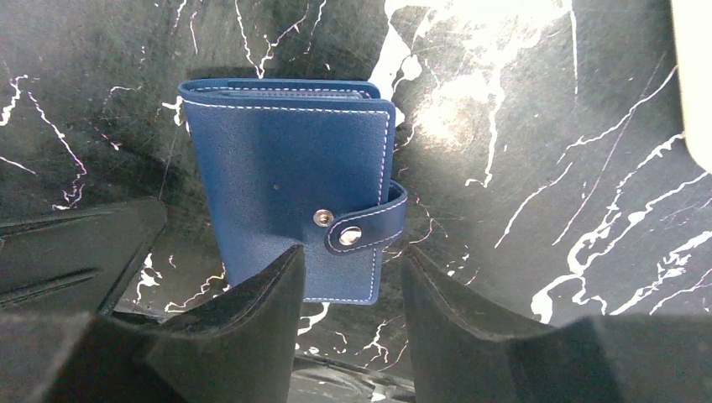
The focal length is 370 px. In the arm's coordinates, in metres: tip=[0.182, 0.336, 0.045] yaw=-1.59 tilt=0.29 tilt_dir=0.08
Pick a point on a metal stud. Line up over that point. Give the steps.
Metal stud: pixel (349, 237)
Where the gripper would land: (337, 247)
Error right in the picture ≈ 0.005 m
Error up in the picture ≈ 0.004 m
Picture right, in the arm's axes = (cos(yaw), sin(yaw)) = (cos(-1.59), sin(-1.59)) = (-0.019, -1.000)
Picture up, in the arm's axes = (-sin(yaw), cos(yaw)) = (1.000, -0.019)
Move = error right * picture right + error up * picture up = 0.005 * (-0.019, -1.000) + 0.004 * (1.000, -0.019) = (0.004, -0.005) m
Target = tip + move = (0.182, 0.336) + (0.004, -0.005) = (0.186, 0.331) m
Distance to move = sqrt(0.004^2 + (-0.005)^2) = 0.006 m
Lined up before moving (within 0.02 m)? 0.006 < 0.02, so yes
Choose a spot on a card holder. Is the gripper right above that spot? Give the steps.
Card holder: pixel (292, 136)
Where the gripper would land: (337, 247)
Error right in the picture ≈ -0.016 m
Error up in the picture ≈ 0.045 m
Picture right, in the arm's axes = (cos(yaw), sin(yaw)) = (cos(-1.59), sin(-1.59)) = (-0.019, -1.000)
Picture up, in the arm's axes = (-sin(yaw), cos(yaw)) = (1.000, -0.019)
Move = error right * picture right + error up * picture up = -0.016 * (-0.019, -1.000) + 0.045 * (1.000, -0.019) = (0.045, 0.015) m
Target = tip + move = (0.182, 0.336) + (0.045, 0.015) = (0.227, 0.351) m
Distance to move = sqrt(0.045^2 + 0.015^2) = 0.047 m
Lined up (within 0.02 m)? 0.047 >= 0.02, so no
